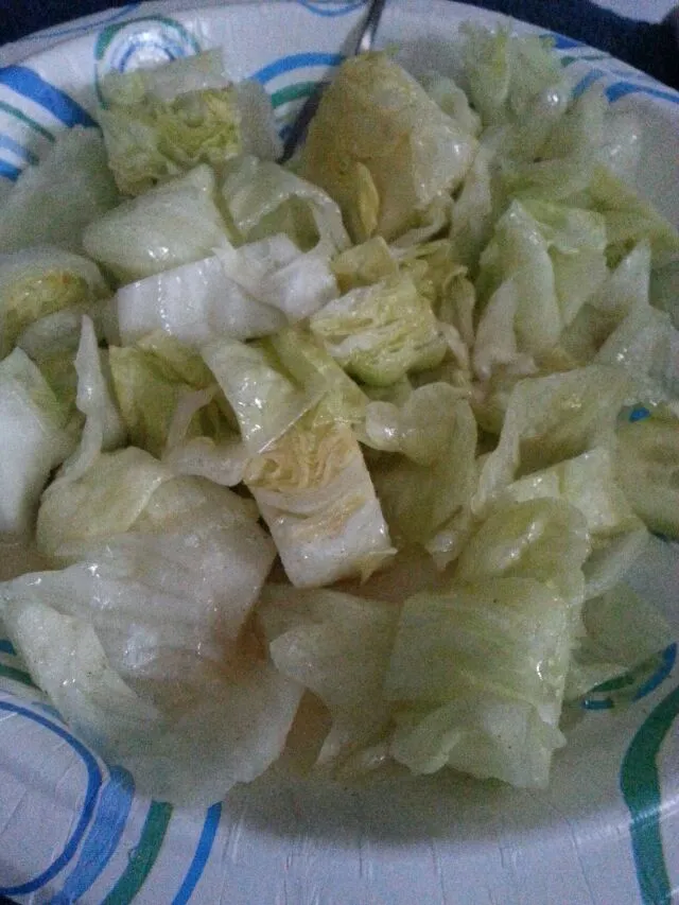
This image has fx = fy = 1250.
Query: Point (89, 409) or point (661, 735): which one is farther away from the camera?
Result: Looks like point (89, 409).
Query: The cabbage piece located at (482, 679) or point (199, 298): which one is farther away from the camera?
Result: Looks like point (199, 298).
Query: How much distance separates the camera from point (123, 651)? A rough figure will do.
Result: It's 30 cm away.
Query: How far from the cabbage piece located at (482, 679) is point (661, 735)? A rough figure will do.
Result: Best guess: 4 cm.
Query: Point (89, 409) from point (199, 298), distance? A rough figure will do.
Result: Best guess: 5 cm.
